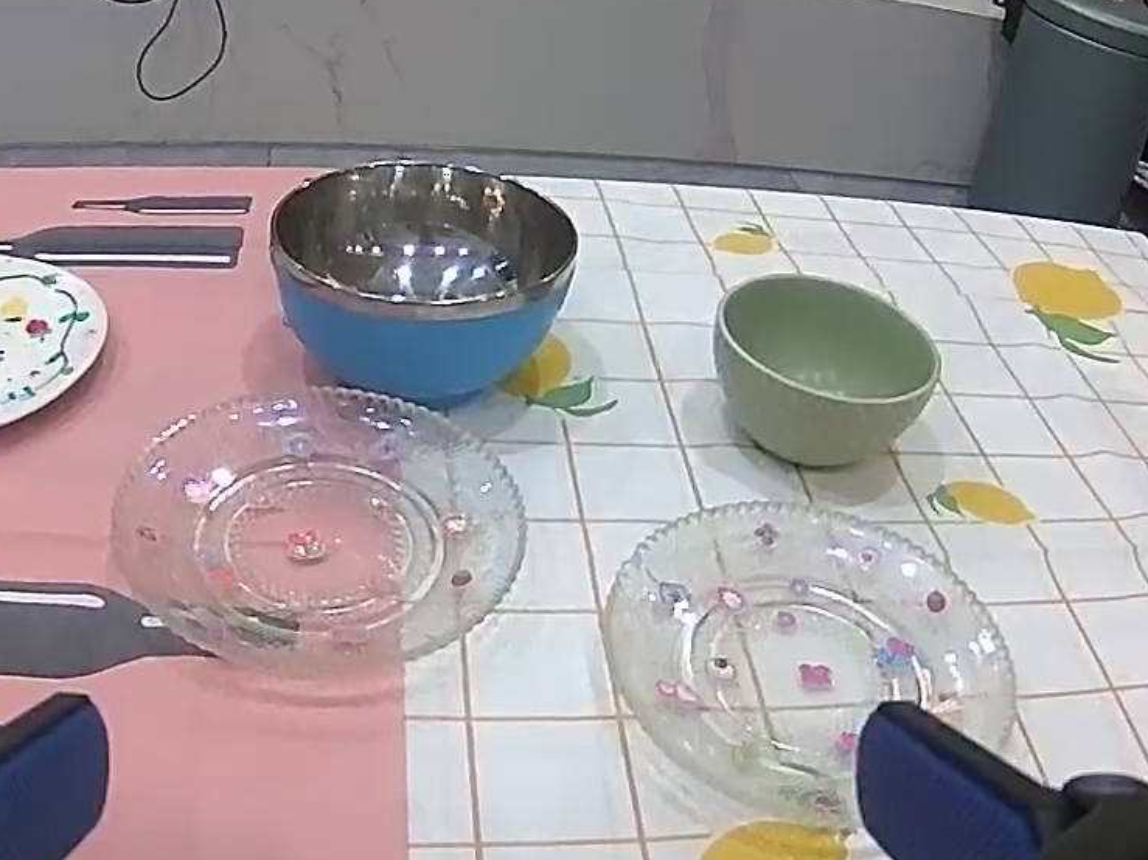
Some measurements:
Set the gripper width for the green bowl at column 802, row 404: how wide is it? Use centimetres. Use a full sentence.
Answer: The green bowl at column 802, row 404 is approximately 8.6 centimetres in width.
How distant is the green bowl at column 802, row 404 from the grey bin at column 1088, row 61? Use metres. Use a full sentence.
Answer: The green bowl at column 802, row 404 lies at a distance from the grey bin at column 1088, row 61 of about 1.271 metres.
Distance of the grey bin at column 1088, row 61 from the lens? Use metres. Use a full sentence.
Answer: The grey bin at column 1088, row 61 has a depth from the camera of 1.371 metres.
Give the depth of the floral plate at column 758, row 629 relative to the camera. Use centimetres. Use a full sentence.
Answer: From the viewpoint of this photo, the floral plate at column 758, row 629 is 39.3 centimetres away.
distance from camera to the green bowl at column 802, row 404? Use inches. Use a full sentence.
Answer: The green bowl at column 802, row 404 has a depth from the camera of 16.8 inches.
